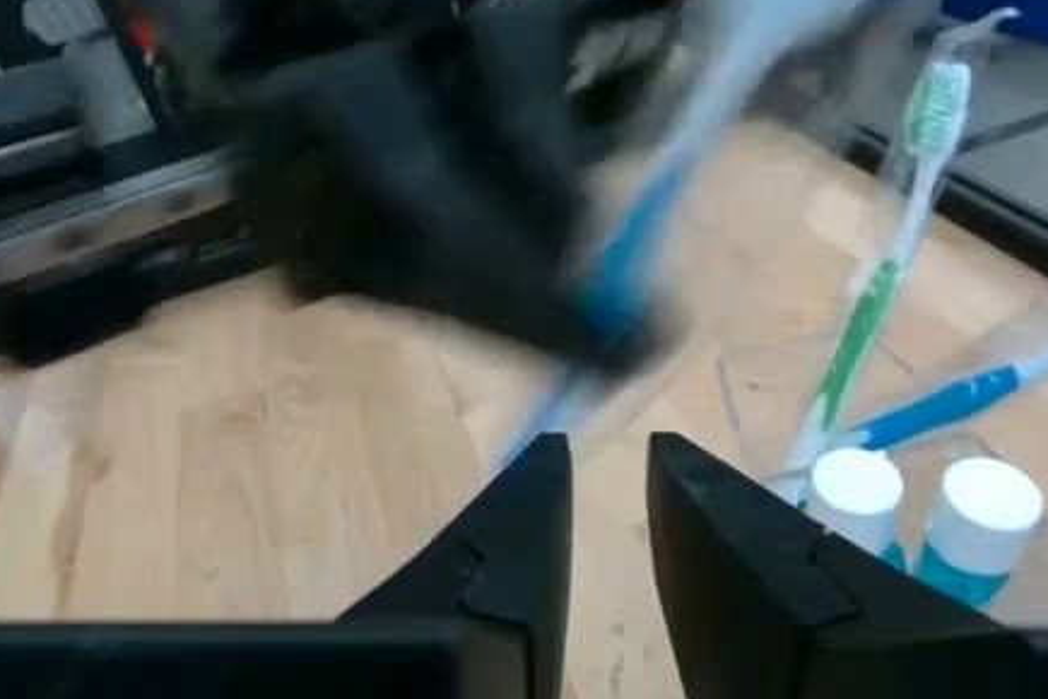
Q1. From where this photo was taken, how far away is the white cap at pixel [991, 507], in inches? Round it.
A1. 7 inches

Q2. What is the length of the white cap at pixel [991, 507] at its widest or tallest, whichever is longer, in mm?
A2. 29 millimetres

